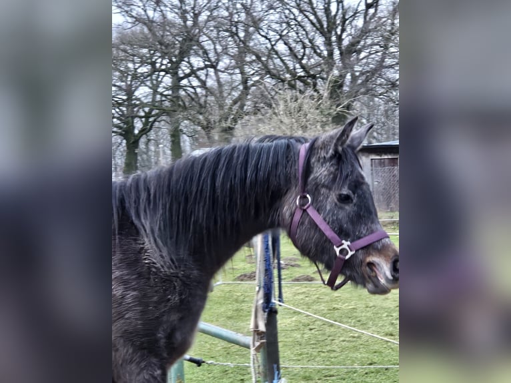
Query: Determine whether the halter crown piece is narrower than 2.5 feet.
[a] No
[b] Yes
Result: [b] Yes
